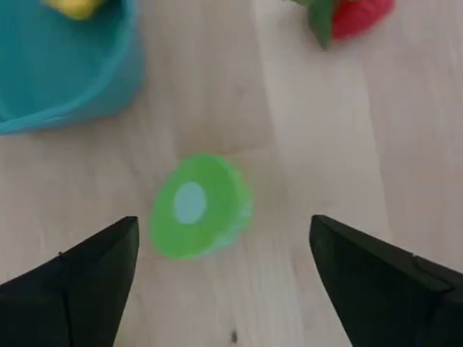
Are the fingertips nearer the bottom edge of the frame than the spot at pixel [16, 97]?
Yes.
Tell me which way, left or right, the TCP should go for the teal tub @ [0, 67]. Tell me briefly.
Confirmed: left.
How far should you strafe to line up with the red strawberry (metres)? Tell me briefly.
About 0.054 metres right.
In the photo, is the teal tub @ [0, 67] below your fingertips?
No.
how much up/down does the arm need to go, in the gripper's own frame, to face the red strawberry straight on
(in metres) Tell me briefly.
Target offset 0.072 metres up.
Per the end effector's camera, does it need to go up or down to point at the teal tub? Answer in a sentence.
Go up to aim at the teal tub.
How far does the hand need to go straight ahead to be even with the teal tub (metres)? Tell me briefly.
Approximately 0.071 metres.
